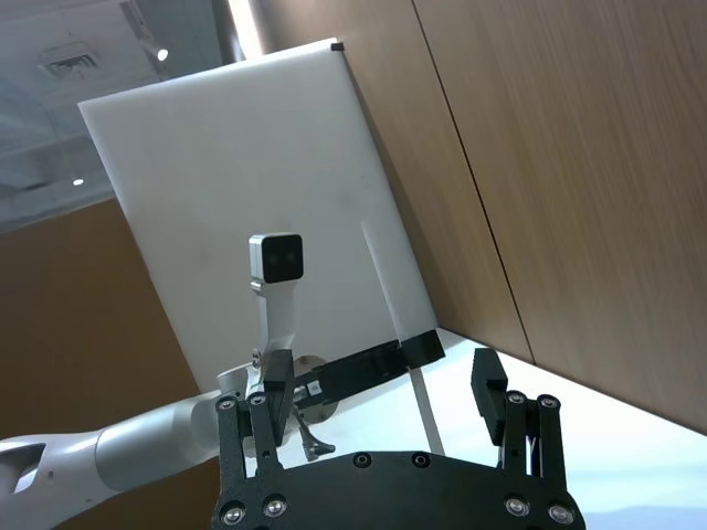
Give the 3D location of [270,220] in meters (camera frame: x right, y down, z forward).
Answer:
(-0.178, -0.094, 0.909)

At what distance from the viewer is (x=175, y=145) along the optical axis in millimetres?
846

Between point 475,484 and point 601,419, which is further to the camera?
point 601,419

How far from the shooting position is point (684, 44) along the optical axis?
30.1 centimetres

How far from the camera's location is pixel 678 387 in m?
0.421

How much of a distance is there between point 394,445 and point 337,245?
471 mm

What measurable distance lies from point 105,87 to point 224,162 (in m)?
2.774

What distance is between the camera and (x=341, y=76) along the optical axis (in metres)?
0.940

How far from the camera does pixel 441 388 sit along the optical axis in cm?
71.0

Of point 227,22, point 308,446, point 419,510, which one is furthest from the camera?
point 227,22

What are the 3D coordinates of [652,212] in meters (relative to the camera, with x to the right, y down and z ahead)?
(0.260, -0.046, 0.376)

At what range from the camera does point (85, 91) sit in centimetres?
296.3

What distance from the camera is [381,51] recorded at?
76.2 cm

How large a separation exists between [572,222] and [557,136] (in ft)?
0.314

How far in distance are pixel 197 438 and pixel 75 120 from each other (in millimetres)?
3586

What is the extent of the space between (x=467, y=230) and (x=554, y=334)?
0.215 metres

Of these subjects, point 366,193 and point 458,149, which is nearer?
point 458,149

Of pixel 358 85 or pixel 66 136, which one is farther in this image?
pixel 66 136

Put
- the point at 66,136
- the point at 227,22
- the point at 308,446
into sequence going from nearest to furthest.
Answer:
the point at 308,446 < the point at 227,22 < the point at 66,136

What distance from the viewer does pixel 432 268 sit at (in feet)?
3.065

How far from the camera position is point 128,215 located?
32.53 inches

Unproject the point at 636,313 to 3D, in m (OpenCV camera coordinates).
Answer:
(0.286, 0.048, 0.436)

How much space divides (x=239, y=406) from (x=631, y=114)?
1.259 ft
